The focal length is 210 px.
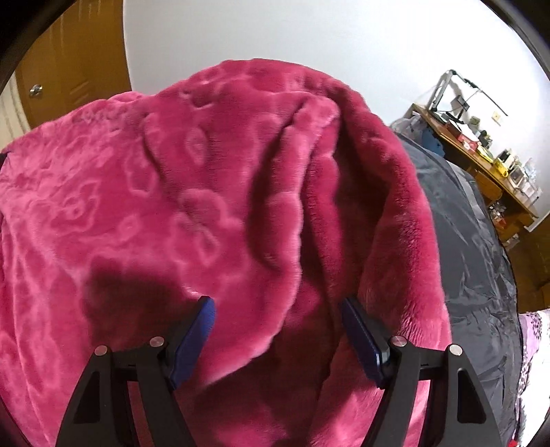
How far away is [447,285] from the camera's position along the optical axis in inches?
7.24

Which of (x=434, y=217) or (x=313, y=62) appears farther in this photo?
(x=313, y=62)

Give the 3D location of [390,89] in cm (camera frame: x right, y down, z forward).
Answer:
(75.9, -100.5, 99.0)

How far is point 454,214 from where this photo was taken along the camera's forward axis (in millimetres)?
248

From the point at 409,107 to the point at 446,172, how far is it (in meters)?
1.250

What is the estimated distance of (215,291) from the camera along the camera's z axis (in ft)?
0.381

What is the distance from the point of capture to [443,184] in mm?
282

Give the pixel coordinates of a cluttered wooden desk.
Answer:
(481,162)

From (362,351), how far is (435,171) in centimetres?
38.3

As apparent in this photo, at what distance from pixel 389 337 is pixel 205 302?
8.6cm

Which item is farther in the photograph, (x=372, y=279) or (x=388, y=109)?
(x=388, y=109)

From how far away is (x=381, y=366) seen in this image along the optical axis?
61mm

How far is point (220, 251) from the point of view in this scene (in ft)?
0.411

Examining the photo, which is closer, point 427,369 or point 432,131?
point 427,369

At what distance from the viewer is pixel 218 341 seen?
102 mm

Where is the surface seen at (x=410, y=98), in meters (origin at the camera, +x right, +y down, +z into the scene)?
(0.926, -0.977, 0.994)

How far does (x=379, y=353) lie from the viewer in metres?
0.064

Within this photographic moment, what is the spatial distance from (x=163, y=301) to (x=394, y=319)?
0.409 feet
